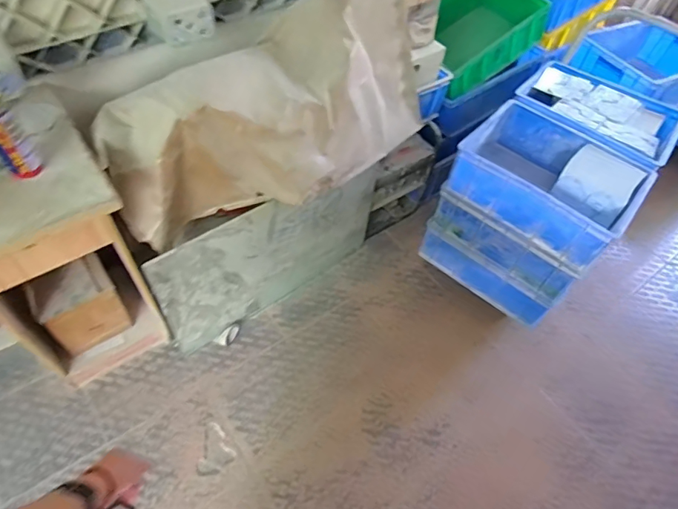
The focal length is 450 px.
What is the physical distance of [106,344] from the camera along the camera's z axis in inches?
54.03

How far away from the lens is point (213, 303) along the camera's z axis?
136.1cm

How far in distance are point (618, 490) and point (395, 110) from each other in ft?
4.361

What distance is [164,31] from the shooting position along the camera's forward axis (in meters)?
1.087

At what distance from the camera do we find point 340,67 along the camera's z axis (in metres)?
1.175

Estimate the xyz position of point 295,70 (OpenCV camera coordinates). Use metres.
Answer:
(-0.116, -0.491, 1.207)

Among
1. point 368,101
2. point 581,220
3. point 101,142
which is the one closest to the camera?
point 101,142

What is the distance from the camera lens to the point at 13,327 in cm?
122.0

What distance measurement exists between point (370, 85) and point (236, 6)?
1.449ft

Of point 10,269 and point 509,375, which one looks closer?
point 10,269

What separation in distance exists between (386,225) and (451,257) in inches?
15.25

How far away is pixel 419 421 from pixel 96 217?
1.074 metres

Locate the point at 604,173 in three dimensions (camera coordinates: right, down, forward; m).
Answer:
(0.737, -0.223, 1.251)

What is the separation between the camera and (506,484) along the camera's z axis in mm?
1325

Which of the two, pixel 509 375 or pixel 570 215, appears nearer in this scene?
pixel 570 215

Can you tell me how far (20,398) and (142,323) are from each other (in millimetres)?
405

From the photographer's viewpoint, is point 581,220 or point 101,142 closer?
point 101,142

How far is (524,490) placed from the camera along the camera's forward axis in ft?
4.335

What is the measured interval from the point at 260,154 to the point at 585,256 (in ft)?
2.930

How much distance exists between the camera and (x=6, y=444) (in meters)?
1.298

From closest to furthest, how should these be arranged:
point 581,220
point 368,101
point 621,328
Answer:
point 581,220 → point 368,101 → point 621,328

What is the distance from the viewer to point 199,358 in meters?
1.473

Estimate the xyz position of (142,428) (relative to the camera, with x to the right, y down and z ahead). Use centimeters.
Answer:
(-57.8, 51.2, 133.0)
